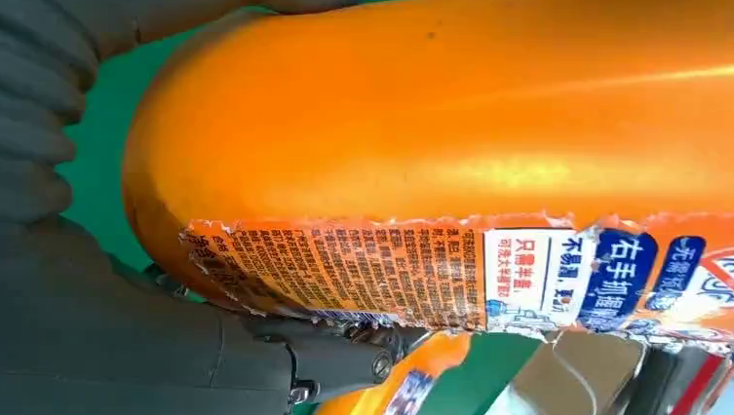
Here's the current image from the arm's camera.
Looking at the spot at pixel (468, 386) and the spot at pixel (569, 345), what sits nearer the lens is the spot at pixel (468, 386).
distance from the spot at pixel (604, 370) to the spot at pixel (627, 359) is roughly 1.5 inches
Along the camera's viewing axis, the spot at pixel (466, 401) is 25.2 inches out.
The distance from the camera to the spot at pixel (111, 87) comes out to 7.9 inches.
